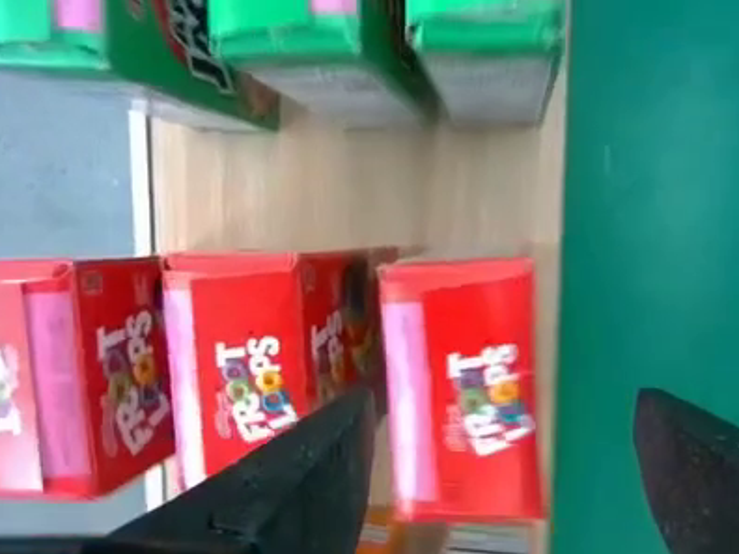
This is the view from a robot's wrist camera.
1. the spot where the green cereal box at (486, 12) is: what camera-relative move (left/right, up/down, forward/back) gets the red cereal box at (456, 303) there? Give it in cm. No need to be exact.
Right: 1 cm, up: 7 cm, back: 1 cm.
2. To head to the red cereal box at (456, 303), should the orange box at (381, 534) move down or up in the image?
Up.
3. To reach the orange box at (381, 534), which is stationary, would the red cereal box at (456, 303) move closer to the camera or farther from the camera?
Farther.
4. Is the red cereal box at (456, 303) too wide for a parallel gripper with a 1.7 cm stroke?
Yep.
